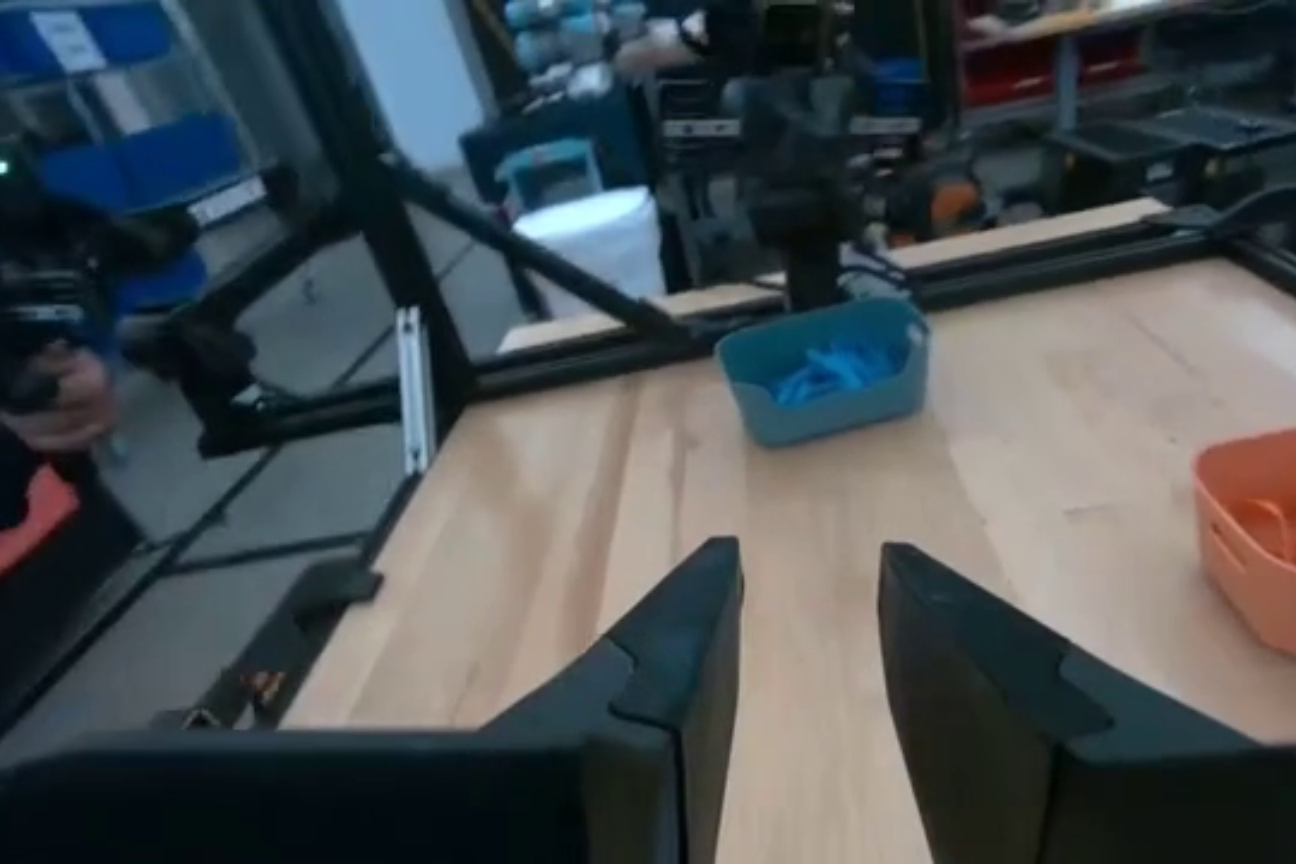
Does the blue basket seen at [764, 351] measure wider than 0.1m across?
Yes.

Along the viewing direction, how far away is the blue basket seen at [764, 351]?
The blue basket seen at [764, 351] sits 0.62m from the camera.

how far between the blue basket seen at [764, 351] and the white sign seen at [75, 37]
The distance of the blue basket seen at [764, 351] from the white sign seen at [75, 37] is about 4.86m.

